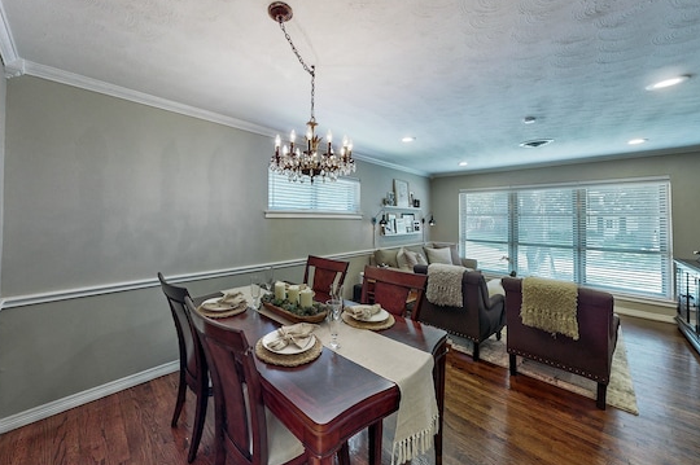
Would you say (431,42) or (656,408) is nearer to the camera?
(431,42)

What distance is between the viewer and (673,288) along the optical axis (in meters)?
3.82

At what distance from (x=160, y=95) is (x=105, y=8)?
115 cm

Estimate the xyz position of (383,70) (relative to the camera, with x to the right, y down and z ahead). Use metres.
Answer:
(0.25, -1.14, 1.96)

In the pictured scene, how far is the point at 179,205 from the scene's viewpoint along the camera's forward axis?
2859 millimetres

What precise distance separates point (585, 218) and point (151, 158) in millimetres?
6004

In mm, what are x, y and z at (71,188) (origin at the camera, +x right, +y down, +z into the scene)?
(-2044, -343, 2352)

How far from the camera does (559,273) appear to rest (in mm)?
4898

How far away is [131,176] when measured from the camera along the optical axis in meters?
2.59

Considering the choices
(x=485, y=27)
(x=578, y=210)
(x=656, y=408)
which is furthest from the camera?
(x=578, y=210)

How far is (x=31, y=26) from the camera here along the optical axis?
171 cm

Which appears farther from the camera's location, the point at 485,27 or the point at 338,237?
the point at 338,237

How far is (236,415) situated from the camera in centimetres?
135

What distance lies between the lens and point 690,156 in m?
3.59

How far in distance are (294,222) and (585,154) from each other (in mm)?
4487

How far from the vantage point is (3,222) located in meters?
2.14

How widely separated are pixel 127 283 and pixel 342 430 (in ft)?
7.83

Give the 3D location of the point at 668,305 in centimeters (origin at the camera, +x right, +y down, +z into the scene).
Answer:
(455, 103, 381)

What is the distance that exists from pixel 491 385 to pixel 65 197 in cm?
369

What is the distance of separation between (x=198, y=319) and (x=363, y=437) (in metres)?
1.46

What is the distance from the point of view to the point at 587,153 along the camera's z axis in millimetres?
4037

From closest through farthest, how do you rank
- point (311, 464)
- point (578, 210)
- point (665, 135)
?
point (311, 464), point (665, 135), point (578, 210)

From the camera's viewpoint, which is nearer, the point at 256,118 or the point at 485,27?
the point at 485,27
